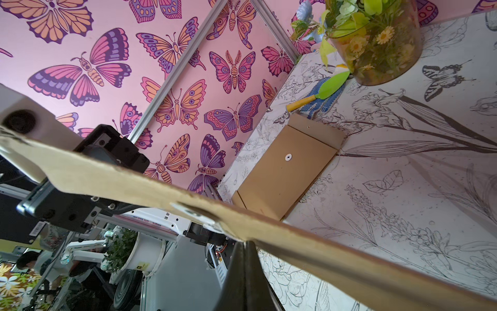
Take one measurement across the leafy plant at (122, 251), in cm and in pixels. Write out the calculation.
Actual span ≈ 9.3 cm
Opposite edges: (110, 247), (130, 254)
Span in the image = √((130 - 110)² + (254 - 247)²) = 21 px
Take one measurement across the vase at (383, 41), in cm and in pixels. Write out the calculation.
Actual span ≈ 14.4 cm
Opposite edges: (372, 19), (400, 75)
Span in the image = √((400 - 372)² + (75 - 19)²) = 63 px
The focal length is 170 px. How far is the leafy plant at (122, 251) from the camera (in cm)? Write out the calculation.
Depth = focal length · actual span / span in the image = 170 · 9.3 / 21 = 75.3 cm
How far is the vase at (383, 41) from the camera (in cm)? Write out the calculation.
Depth = focal length · actual span / span in the image = 170 · 14.4 / 63 = 38.9 cm
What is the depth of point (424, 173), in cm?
30.6
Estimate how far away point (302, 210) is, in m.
0.446
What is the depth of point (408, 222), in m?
0.293
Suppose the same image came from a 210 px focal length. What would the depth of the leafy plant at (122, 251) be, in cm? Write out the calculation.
Depth = focal length · actual span / span in the image = 210 · 9.3 / 21 = 93.0 cm
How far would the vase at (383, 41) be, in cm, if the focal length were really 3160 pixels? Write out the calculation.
Depth = focal length · actual span / span in the image = 3160 · 14.4 / 63 = 722.3 cm
